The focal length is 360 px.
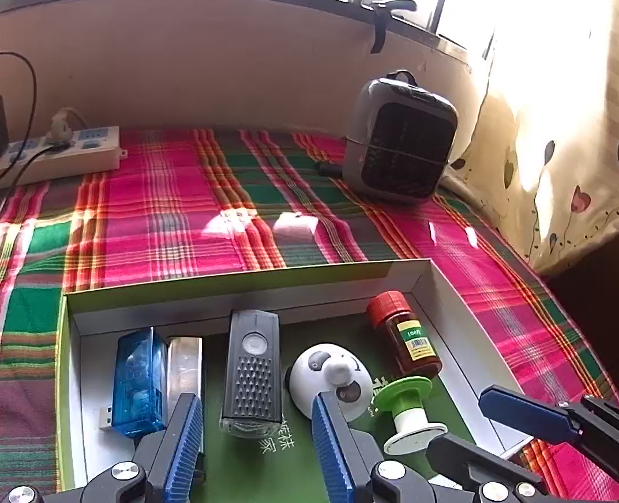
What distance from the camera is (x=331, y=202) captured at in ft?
1.213

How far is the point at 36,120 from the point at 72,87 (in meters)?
0.066

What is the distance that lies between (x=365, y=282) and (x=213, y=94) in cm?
35.2

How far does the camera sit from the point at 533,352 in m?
0.271

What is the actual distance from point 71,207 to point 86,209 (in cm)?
1.8

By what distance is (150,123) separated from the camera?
42.9 cm

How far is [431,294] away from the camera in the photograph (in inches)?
10.08

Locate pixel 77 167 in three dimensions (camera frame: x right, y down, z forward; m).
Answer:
(-0.228, -0.096, 0.299)

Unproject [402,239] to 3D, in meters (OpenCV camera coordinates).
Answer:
(0.092, -0.013, 0.344)

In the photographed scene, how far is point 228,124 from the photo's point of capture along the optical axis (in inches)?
18.70

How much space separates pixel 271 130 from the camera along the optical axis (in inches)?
19.76

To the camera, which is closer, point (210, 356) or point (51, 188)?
point (210, 356)

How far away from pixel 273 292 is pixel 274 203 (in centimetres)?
14.8

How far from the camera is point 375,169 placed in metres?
0.371

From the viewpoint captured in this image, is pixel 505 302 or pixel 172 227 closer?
pixel 172 227

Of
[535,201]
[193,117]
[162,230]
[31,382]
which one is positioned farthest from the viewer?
[535,201]

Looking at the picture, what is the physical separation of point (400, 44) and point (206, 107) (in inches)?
12.28

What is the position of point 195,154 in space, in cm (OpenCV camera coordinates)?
(-12.7, -11.6, 38.9)

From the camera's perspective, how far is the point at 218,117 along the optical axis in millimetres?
463

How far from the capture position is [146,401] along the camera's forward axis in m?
0.131

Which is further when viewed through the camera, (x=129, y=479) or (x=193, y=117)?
(x=193, y=117)

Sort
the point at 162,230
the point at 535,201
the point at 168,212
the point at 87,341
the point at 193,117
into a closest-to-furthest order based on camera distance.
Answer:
the point at 87,341
the point at 162,230
the point at 168,212
the point at 193,117
the point at 535,201

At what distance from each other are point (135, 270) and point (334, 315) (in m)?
0.139
